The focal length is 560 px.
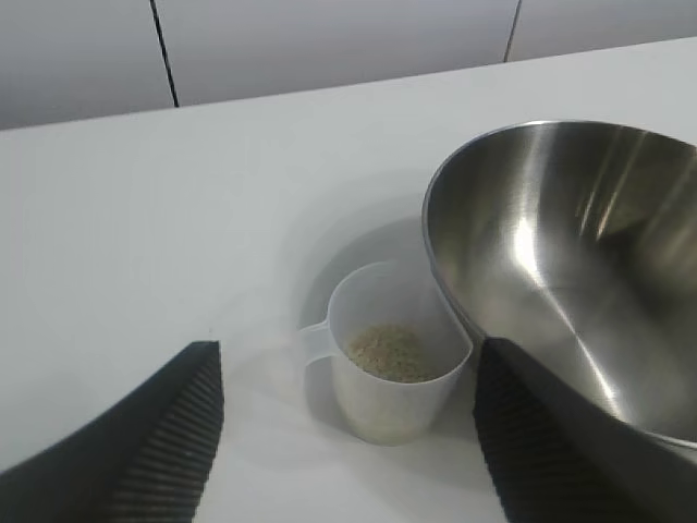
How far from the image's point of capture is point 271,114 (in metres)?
0.504

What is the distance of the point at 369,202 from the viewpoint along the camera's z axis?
43.8 cm

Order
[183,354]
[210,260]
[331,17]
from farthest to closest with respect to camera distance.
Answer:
[331,17], [210,260], [183,354]

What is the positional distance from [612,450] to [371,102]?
476mm

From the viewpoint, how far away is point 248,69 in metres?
0.584

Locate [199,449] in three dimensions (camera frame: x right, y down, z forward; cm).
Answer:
(-2.9, 3.9, 10.6)

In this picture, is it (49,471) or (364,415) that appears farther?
(364,415)

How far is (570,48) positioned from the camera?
69.6 cm

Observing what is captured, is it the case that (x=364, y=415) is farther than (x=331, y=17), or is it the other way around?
(x=331, y=17)

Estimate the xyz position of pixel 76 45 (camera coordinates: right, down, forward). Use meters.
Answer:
(-0.252, -0.182, 0.512)

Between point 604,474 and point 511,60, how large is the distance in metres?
0.685

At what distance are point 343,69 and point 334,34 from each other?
0.045 metres

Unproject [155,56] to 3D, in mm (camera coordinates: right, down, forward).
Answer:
(-192, -184, 544)

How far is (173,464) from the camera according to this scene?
0.093 meters

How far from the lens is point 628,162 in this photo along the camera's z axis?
13.63 inches

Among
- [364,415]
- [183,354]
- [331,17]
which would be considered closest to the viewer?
[183,354]

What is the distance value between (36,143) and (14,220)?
0.288ft

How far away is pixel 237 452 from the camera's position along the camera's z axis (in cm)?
30.4

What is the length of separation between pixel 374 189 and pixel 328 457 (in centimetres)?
21.8

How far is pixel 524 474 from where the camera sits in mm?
95

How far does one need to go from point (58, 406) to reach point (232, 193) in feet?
0.633

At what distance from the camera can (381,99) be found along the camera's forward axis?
0.526 metres
